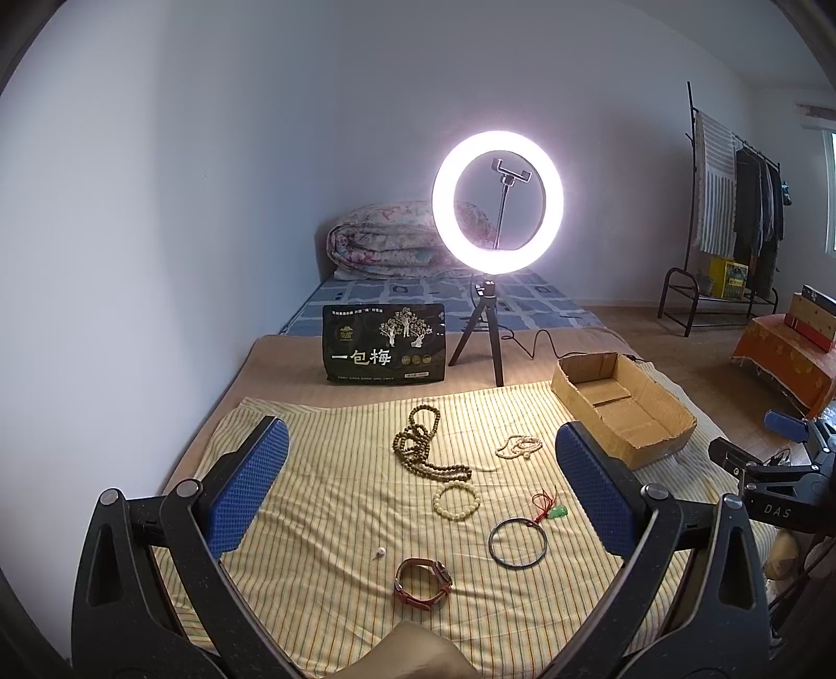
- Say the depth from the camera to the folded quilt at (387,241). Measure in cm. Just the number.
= 131.5
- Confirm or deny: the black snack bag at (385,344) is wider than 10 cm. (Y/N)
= Y
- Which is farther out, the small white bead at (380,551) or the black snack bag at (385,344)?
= black snack bag
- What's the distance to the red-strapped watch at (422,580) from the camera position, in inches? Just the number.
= 10.5
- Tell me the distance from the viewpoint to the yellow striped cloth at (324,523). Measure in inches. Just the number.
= 12.9
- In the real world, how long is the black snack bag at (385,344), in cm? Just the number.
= 23.7
